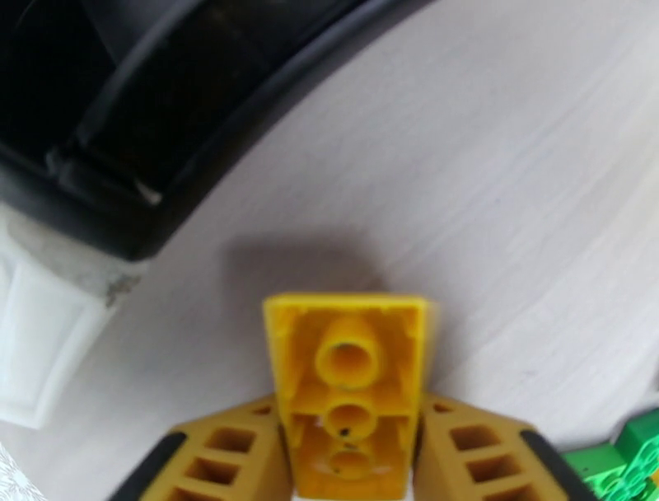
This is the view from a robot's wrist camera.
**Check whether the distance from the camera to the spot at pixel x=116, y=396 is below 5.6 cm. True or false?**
False

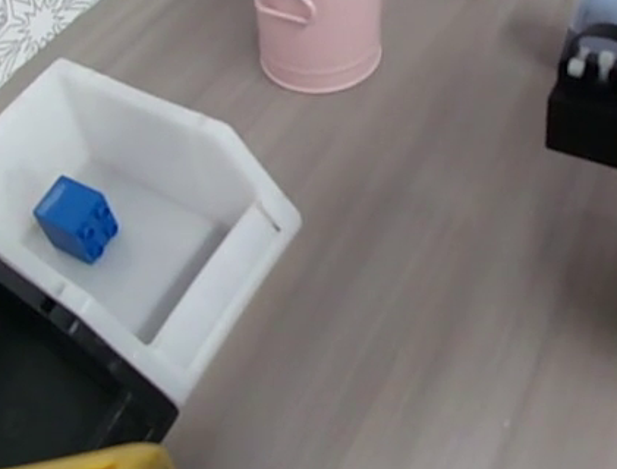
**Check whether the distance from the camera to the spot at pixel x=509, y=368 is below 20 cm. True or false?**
False

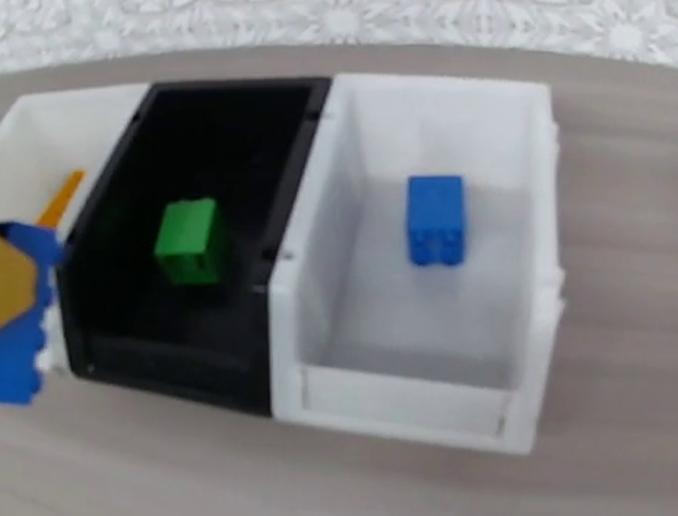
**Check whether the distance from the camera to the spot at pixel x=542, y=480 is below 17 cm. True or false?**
False

